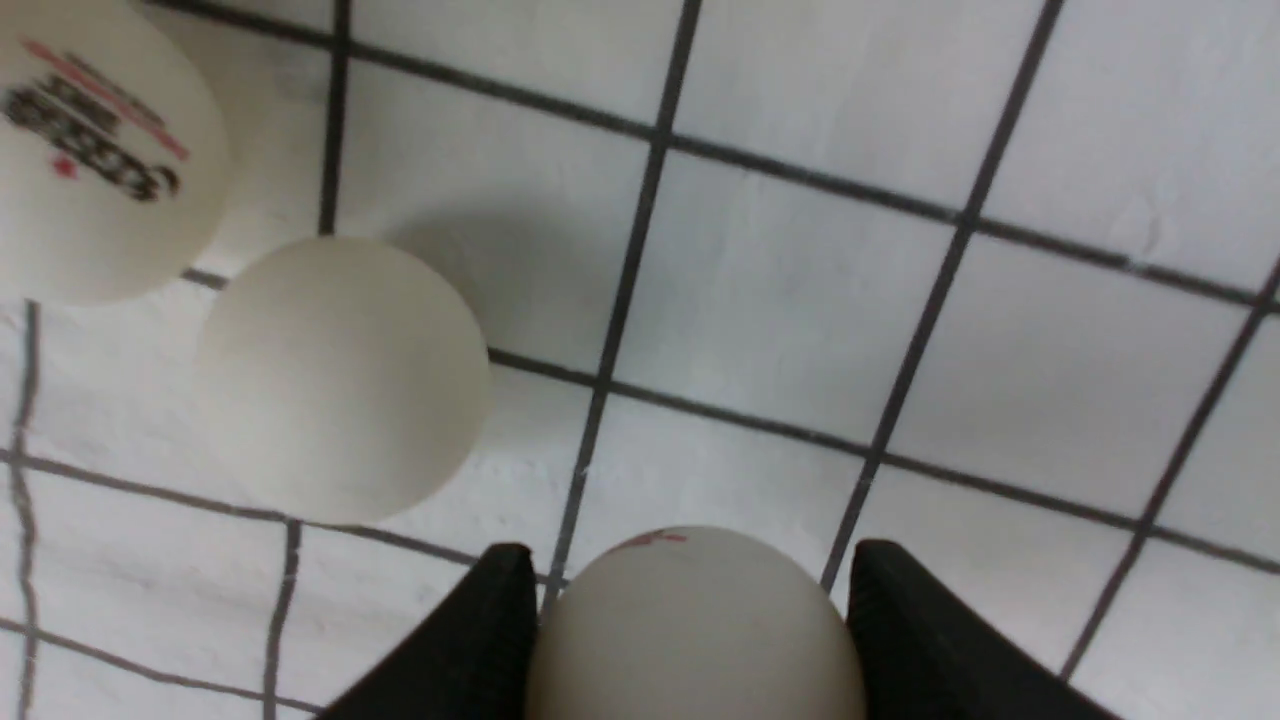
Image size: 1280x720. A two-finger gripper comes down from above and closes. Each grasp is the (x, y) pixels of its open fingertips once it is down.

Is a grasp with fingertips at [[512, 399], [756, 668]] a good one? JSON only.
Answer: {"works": false, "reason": "finger_hits_object"}

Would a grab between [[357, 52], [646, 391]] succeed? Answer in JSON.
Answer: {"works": false, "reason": "slips"}

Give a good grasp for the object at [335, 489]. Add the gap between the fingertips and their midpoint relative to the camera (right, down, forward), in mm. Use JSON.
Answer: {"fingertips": [[230, 185], [530, 484]], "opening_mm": 61, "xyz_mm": [-41, -5, 136]}

